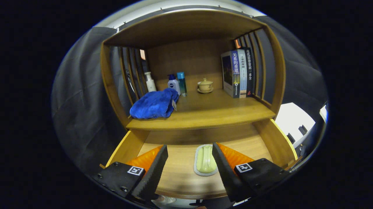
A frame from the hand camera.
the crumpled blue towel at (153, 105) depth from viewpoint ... 0.33m
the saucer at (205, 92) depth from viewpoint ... 0.51m
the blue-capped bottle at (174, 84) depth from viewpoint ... 0.50m
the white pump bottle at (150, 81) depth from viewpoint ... 0.48m
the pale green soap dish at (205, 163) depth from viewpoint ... 0.23m
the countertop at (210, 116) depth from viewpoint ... 0.31m
